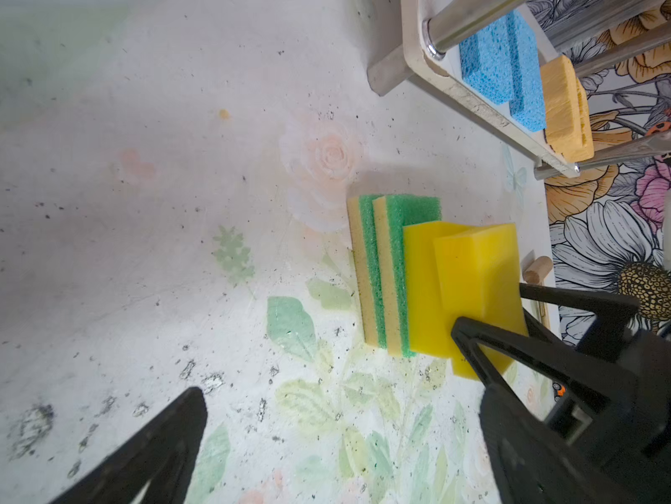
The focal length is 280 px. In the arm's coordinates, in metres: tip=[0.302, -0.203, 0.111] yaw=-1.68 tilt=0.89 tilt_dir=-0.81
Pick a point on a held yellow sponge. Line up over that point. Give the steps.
Held yellow sponge: pixel (475, 270)
Going straight down, the gripper lands at: (238, 357)
Offset right in the image ~ 0.103 m
Offset up in the image ~ 0.049 m
Image right, in the arm's axes = (cos(yaw), sin(yaw)) = (cos(-1.68), sin(-1.68)) = (-0.109, -0.994)
Image up, in the arm's axes = (-sin(yaw), cos(yaw)) = (0.994, -0.109)
Move = offset right * image right + offset up * image up = 0.103 * (-0.109, -0.994) + 0.049 * (0.994, -0.109) = (0.037, -0.108) m
New position = tip + move = (0.302, -0.203) + (0.037, -0.108) = (0.339, -0.311) m
Distance to move = sqrt(0.037**2 + (-0.108)**2) = 0.114 m
Lined up before the move (within 0.02 m)? 0.114 >= 0.02, so no
